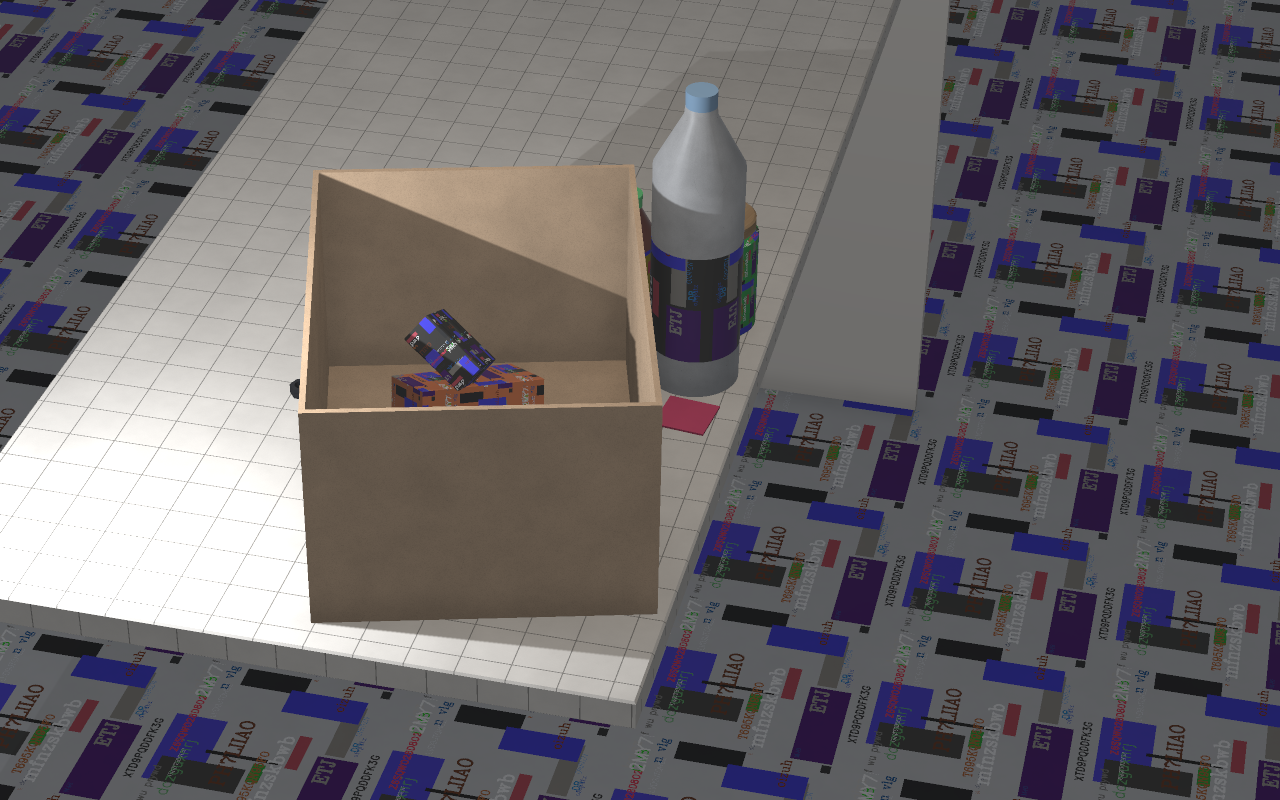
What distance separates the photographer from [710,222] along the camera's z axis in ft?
8.89

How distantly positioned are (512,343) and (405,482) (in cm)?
42.5

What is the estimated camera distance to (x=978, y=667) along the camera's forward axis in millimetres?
3955

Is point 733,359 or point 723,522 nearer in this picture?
point 733,359

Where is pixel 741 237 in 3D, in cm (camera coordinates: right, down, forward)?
(9.5, -15.3, 274.9)

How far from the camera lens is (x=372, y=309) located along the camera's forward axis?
2.81 meters

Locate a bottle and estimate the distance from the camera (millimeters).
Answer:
(697,250), 2724 millimeters

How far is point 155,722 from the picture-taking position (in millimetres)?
3835

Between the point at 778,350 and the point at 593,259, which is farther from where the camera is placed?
the point at 778,350

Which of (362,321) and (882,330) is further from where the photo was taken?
(882,330)

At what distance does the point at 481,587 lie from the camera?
8.244ft

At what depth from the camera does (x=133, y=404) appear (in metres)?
2.79

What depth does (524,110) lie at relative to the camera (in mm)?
3285

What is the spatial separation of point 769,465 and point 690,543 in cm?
171.6

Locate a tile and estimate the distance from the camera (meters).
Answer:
[688,415], 2.789 meters

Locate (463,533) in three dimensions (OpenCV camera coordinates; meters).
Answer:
(-0.150, 0.113, 2.479)

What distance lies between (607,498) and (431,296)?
1.391ft

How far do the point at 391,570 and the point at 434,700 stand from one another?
140.9 cm

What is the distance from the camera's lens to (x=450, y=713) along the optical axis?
12.662 ft
